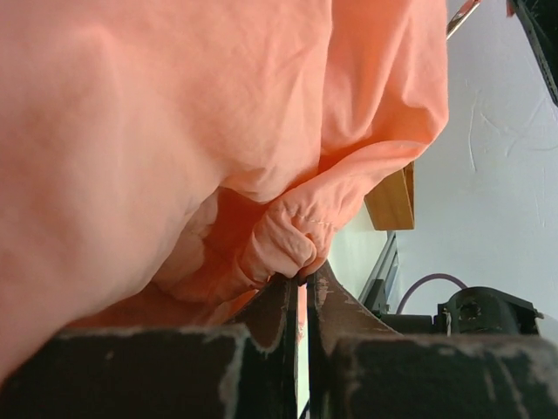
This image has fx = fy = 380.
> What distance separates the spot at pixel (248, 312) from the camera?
8.8 cm
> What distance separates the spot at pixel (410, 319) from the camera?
36.0 cm
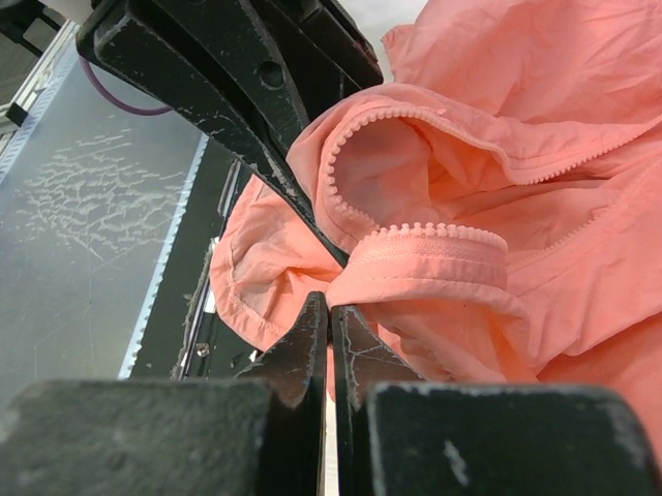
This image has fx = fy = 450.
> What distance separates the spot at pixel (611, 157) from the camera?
27.0 cm
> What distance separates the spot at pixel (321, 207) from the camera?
15.6 cm
